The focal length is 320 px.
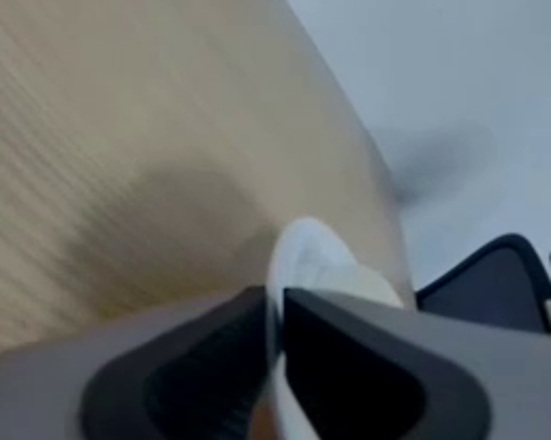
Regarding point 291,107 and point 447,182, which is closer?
point 291,107

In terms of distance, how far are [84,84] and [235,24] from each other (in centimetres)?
21.1

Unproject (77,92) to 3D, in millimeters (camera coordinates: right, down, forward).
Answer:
(-91, -54, 124)

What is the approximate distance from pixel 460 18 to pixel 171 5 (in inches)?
22.33

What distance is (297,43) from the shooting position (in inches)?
17.84

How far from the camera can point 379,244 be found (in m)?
0.490

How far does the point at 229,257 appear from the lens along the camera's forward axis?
0.192 m

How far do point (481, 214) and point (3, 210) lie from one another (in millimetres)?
1115

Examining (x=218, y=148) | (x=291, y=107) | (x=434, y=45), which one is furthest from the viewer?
(x=434, y=45)

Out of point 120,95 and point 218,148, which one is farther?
point 218,148

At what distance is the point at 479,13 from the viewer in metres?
0.477

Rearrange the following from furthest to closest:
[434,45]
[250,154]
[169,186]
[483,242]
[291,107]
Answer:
[483,242]
[434,45]
[291,107]
[250,154]
[169,186]

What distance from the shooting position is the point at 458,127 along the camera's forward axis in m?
0.686

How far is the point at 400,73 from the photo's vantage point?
1.936ft

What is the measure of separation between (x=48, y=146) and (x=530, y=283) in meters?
0.878

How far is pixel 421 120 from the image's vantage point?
67.7cm

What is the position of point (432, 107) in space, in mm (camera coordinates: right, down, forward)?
(354, -235, 649)

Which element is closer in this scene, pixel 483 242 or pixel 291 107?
pixel 291 107

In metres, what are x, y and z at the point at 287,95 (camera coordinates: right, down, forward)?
(0.014, -0.139, 0.342)

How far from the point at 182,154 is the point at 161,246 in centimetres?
5.7

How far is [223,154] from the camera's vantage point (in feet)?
0.691

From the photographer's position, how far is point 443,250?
3.551ft

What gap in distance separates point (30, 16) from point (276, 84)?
25.8cm
